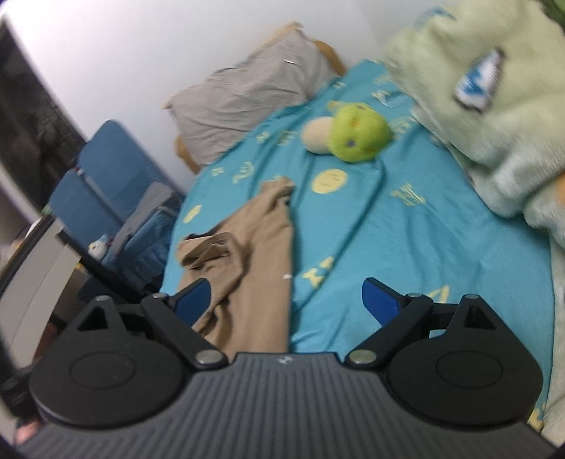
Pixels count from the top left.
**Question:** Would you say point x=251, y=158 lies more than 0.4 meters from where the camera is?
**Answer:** Yes.

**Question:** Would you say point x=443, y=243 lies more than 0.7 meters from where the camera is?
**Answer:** No.

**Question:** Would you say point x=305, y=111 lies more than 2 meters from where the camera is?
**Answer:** No.

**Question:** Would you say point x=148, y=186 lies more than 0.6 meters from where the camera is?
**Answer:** Yes.

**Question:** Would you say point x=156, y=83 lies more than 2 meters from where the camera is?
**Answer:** No.

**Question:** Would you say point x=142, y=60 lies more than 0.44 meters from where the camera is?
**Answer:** Yes.

